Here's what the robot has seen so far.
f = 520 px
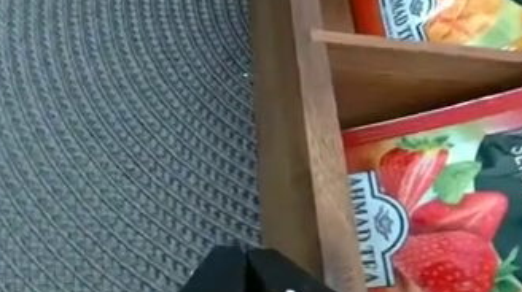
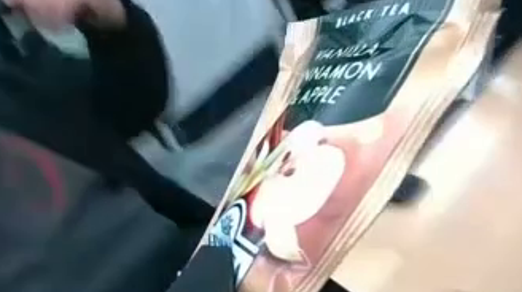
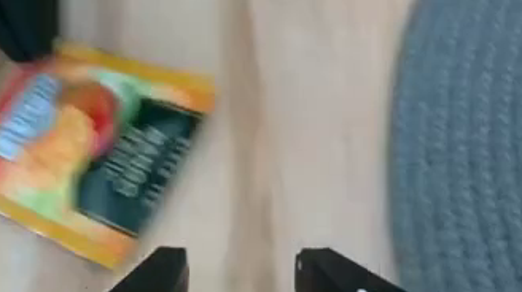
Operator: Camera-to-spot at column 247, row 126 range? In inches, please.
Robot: 6.2
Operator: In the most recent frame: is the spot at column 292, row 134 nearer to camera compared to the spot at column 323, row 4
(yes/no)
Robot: Yes
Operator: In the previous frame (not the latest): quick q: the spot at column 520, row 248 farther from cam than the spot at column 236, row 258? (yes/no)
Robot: Yes
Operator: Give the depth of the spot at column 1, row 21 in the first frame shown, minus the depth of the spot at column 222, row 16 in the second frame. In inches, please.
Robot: -87.5
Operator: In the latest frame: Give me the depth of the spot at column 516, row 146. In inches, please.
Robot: 5.7
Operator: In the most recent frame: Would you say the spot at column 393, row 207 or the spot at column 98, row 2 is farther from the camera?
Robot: spot at column 98, row 2
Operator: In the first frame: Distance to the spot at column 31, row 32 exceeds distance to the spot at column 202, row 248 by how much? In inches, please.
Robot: 1.1
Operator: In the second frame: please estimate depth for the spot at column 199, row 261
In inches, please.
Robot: 3.7
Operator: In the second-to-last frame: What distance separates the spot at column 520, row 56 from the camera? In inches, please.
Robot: 18.9
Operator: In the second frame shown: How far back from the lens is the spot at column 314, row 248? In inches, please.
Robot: 3.1
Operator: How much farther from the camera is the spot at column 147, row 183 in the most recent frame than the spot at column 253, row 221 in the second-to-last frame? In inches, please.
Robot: 2.2
